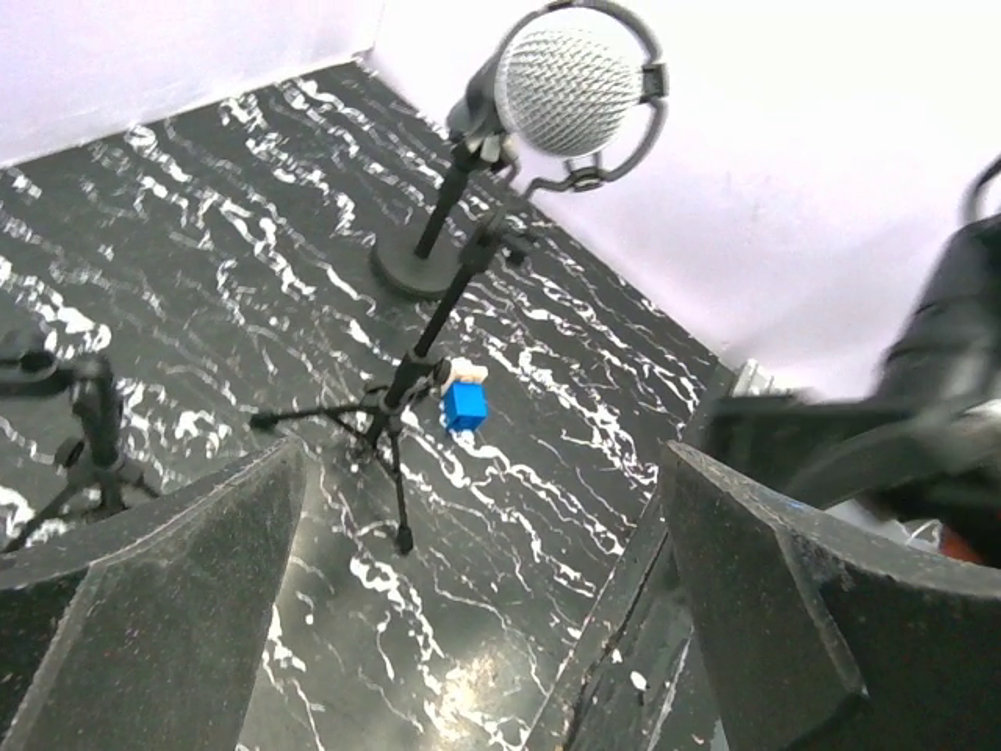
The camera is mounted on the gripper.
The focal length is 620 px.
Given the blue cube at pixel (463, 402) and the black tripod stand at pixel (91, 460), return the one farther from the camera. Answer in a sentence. Of the blue cube at pixel (463, 402) and the black tripod stand at pixel (91, 460), the one farther from the camera is the blue cube.
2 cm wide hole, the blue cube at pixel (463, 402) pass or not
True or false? False.
